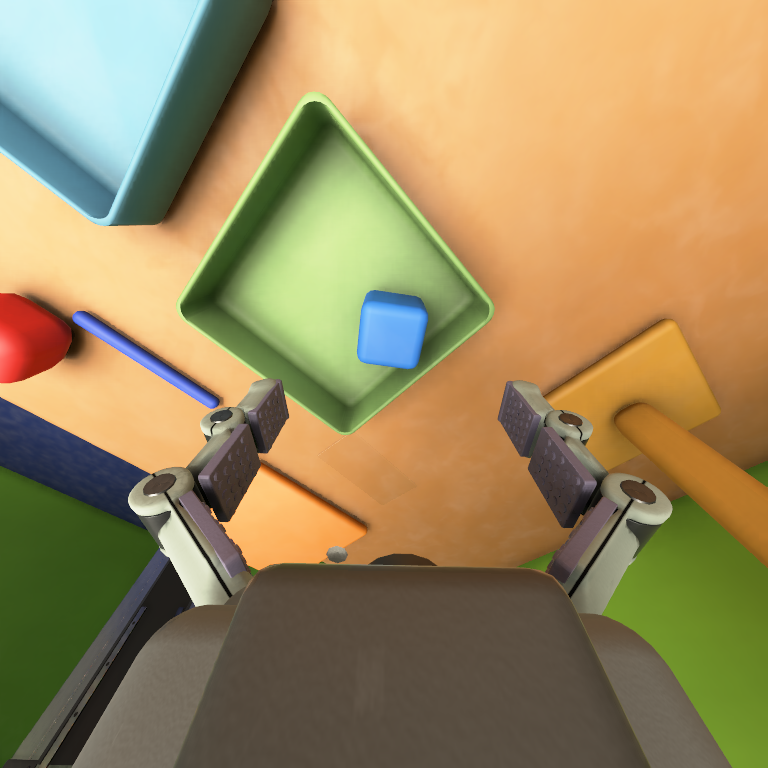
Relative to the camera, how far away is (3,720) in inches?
41.51

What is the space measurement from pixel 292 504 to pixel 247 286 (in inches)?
10.62

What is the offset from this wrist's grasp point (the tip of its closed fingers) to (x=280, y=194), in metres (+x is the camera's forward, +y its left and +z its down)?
(0.065, 0.079, -0.144)

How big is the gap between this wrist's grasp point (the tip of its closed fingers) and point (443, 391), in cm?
16.5

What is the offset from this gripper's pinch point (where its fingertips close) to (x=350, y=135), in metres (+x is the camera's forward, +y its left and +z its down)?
(0.015, 0.023, -0.143)

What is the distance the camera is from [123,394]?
0.302 meters

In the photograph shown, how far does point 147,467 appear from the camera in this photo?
0.357 metres

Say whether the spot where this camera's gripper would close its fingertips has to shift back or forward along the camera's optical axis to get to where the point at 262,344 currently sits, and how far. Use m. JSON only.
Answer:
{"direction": "forward", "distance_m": 0.116}

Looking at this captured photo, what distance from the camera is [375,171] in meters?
0.180

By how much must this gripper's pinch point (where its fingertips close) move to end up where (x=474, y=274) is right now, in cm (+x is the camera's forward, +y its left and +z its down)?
(9.6, -7.1, -9.9)

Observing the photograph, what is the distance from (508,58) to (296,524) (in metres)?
0.488

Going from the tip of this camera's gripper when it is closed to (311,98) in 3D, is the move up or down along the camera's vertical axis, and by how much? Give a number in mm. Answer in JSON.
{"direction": "up", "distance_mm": 156}

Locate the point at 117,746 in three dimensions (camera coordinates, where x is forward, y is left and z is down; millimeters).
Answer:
(31, 30, 40)

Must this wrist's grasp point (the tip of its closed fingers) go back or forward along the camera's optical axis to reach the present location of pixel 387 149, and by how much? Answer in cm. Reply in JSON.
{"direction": "forward", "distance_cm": 5.7}

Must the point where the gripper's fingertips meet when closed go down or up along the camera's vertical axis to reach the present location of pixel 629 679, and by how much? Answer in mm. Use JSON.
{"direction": "down", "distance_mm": 30}

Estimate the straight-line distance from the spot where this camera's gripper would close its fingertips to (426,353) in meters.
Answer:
0.114

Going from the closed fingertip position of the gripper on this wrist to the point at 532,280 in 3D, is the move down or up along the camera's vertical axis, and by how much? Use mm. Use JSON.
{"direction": "up", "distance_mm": 94}

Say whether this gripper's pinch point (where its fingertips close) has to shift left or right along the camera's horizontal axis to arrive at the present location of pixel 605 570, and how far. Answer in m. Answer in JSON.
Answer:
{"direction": "right", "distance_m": 0.047}

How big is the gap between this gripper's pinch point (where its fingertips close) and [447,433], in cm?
20.1

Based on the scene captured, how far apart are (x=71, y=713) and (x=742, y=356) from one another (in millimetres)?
1035
